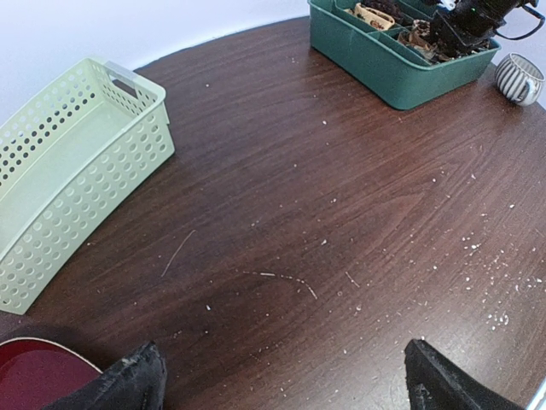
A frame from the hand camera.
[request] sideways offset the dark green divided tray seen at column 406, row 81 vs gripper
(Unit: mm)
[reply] 153 millimetres right, approximately.
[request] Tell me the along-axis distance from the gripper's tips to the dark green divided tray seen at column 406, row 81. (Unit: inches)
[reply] 12 inches in the pointing direction.
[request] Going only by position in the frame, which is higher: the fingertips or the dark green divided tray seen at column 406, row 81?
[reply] The dark green divided tray seen at column 406, row 81 is higher in the frame.
